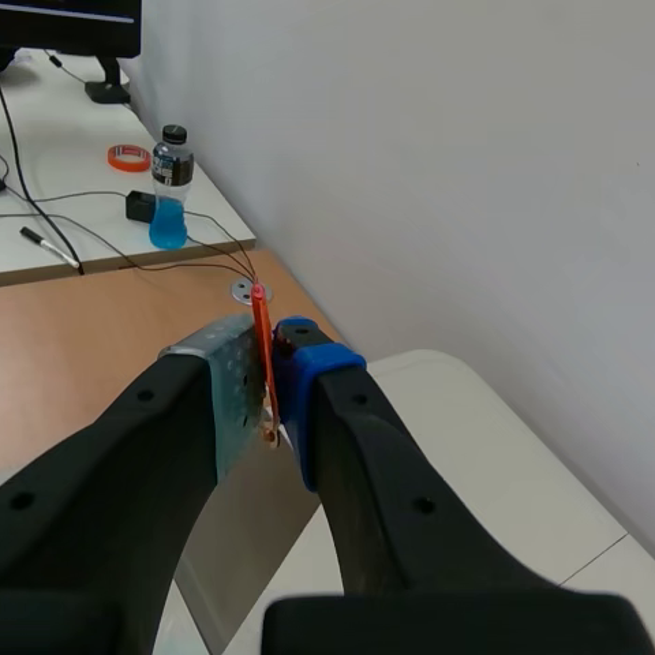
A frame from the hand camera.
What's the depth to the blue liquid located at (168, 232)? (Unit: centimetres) 99.6 centimetres.
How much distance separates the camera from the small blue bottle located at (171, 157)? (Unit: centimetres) 88.4 centimetres.
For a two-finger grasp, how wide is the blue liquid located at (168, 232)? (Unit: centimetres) 6.2 centimetres.
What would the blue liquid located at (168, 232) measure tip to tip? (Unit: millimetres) 93 millimetres.
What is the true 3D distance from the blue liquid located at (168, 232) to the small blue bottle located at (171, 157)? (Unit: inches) 6.2 inches.
